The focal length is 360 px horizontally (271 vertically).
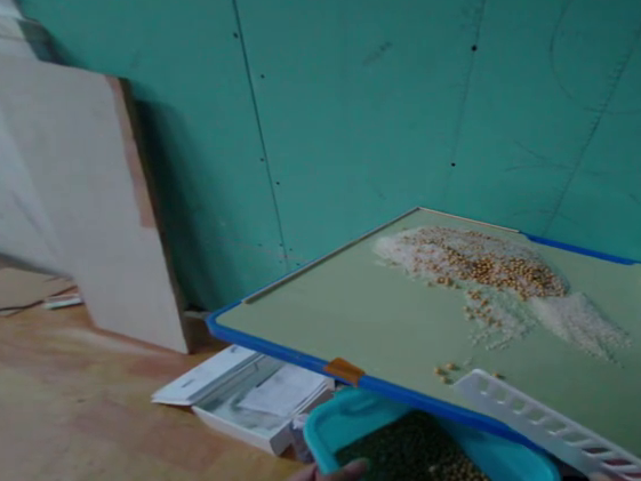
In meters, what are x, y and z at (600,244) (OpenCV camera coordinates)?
(0.450, -0.002, 0.481)

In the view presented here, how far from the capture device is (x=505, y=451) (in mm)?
264

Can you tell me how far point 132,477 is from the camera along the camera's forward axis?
101.6 cm

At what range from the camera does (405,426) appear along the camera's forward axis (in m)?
0.367

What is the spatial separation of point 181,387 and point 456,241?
1015 millimetres

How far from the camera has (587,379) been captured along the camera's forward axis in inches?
10.23

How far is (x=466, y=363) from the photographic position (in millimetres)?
305

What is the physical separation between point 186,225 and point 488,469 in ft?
3.741

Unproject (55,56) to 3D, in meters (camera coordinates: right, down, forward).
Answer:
(-0.461, -0.465, 1.027)

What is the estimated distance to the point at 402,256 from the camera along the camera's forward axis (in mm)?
498

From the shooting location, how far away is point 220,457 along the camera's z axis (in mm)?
1032

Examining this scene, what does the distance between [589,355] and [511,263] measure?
7.76 inches

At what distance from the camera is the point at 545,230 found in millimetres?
535

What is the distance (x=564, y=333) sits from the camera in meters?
0.318

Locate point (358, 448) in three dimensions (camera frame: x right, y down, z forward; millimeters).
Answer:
(33, 282, 356)
